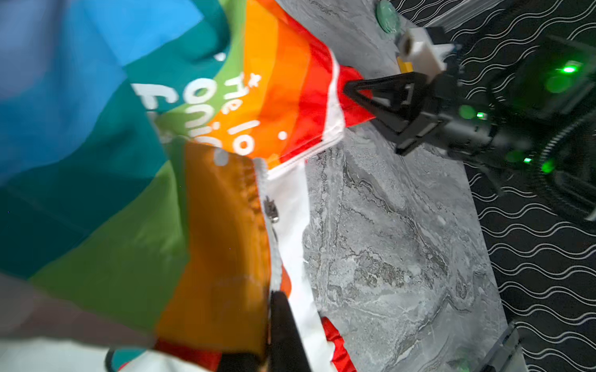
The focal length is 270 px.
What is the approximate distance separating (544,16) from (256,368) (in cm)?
90.4

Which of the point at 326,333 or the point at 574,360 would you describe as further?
the point at 574,360

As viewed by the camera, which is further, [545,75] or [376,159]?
[376,159]

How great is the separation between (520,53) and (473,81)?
0.337 feet

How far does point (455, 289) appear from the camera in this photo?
1.833ft

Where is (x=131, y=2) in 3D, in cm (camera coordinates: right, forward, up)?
(-10.2, 14.1, 10.5)

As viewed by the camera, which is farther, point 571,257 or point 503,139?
point 571,257

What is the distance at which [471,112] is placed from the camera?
0.949 ft

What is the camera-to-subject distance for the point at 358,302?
1.201 feet

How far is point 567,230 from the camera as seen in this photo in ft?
2.104

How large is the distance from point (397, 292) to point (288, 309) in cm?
38.8

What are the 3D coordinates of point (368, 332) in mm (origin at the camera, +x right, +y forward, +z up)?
(87, 370, -172)

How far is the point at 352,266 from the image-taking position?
0.370 meters

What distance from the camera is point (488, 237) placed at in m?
0.747

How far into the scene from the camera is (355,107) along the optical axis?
319 mm

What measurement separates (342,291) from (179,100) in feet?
0.924

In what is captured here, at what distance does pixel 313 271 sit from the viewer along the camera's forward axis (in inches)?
12.65

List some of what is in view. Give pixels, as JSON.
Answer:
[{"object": "white zipper", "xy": [274, 256]}, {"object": "slider", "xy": [270, 210]}]
